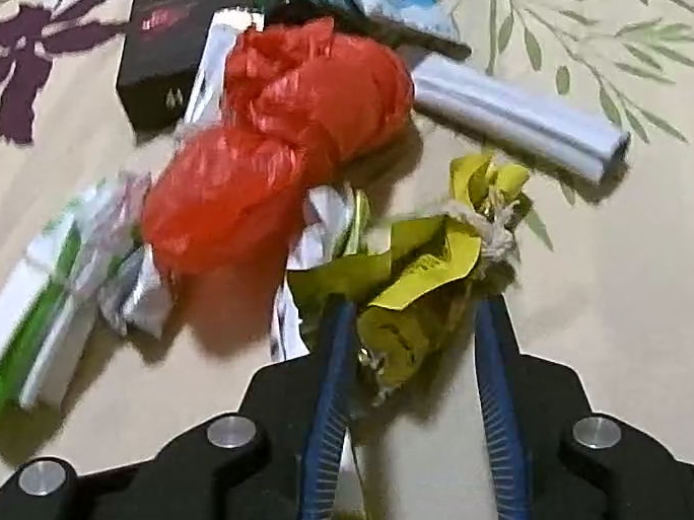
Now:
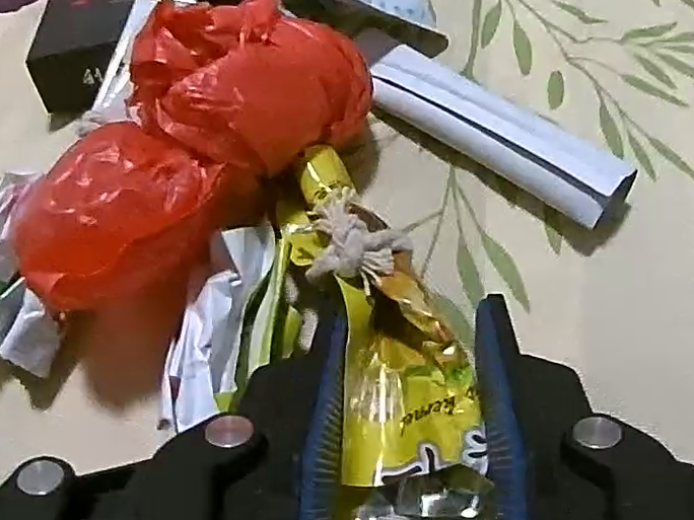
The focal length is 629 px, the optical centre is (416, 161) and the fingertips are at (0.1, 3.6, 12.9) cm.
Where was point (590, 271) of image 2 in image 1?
[598, 218]
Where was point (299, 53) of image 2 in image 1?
[356, 61]
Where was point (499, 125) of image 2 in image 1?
[517, 110]
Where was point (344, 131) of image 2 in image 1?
[395, 122]
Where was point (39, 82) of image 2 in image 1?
[126, 105]
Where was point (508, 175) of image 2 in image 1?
[527, 148]
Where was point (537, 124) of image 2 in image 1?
[548, 107]
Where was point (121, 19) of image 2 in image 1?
[197, 49]
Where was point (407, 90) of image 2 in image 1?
[441, 89]
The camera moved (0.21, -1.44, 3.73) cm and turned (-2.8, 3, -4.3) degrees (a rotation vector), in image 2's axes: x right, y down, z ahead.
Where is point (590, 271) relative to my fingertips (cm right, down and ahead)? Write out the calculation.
In image 1: (598, 218)
Lens distortion: small
Corrected for the turn = (598, 218) rotated by (2.8, -3, 4.3) degrees = (559, 199)
Disparity in y = 199 - 271 = -72 px
Pixels from centre = 199 - 161 = 38 px
Depth = (focal length × move down - pixels from centre × move ahead) / disparity = (629 × (-1.44) - 38 × 3.73) / (-72) = (-905.76 - 141.74) / (-72) = -1047.5 / (-72) = 14.5 cm
Right of the camera ≈ 4.2 cm
Down from the camera ≈ 2.7 cm
From the fingertips = (right, down, depth) - fingertips = (4.2, 2.7, 14.5) - (0.1, 3.6, 12.9) = (4.1, -0.9, 1.6) cm
Between the fingers? no
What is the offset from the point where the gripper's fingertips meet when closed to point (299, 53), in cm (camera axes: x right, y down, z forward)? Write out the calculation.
In image 1: (356, 61)
Lens distortion: small
Corrected for the turn = (356, 61) rotated by (2.8, -3, 4.3) degrees = (331, 23)
Disparity in x = 331 - 299 = 32 px
Pixels from centre = 331 - 416 = -85 px
Depth = (focal length × move right - pixels from centre × move ahead) / disparity = (629 × 0.21 - (-85) × 3.73) / 32 = (132.09 - (-317.05)) / 32 = 449.14 / 32 = 14.0 cm
Right of the camera = (x - centre x) × depth / focal length = (299 - 416) × 14.0 / 629 = -2.6 cm
Down from the camera = (y - centre y) × depth / focal length = (53 - 161) × 14.0 / 629 = -2.4 cm
From the fingertips = (right, down, depth) - fingertips = (-2.6, -2.4, 14.0) - (0.1, 3.6, 12.9) = (-2.7, -6.0, 1.1) cm
Between the fingers? no
